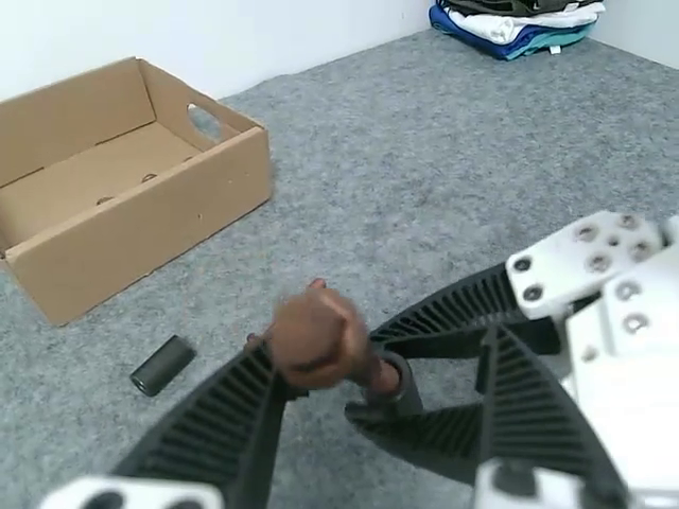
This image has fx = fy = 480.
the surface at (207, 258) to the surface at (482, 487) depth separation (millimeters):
281
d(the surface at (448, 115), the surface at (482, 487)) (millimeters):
474
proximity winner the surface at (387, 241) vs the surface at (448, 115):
surface at (387, 241)
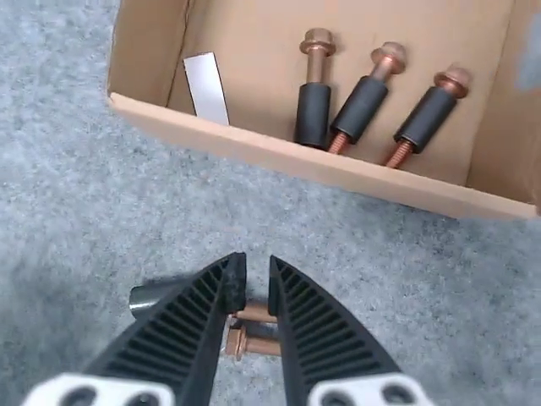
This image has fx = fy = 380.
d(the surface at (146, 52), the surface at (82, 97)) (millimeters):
66
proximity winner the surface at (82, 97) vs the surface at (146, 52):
surface at (146, 52)
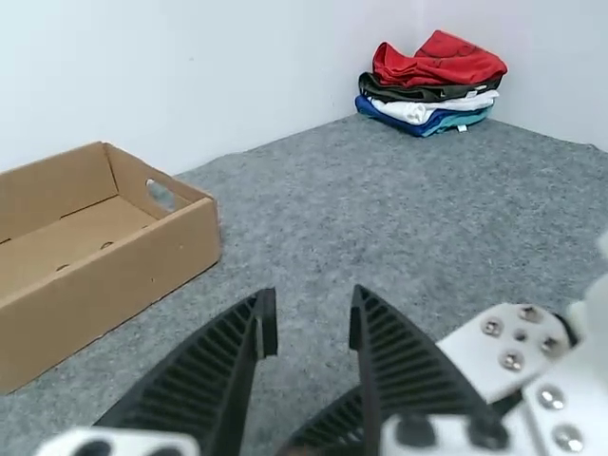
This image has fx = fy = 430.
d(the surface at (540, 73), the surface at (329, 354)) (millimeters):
543
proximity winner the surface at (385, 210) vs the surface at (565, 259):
surface at (565, 259)
